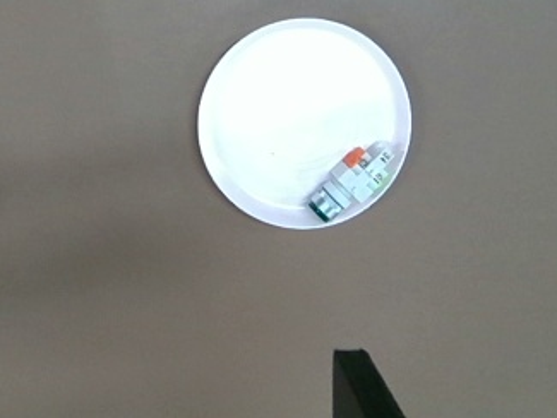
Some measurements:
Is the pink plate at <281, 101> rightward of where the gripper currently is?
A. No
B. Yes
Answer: B. Yes
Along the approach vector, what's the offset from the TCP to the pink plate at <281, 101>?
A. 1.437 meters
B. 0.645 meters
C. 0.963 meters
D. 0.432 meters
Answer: D. 0.432 meters
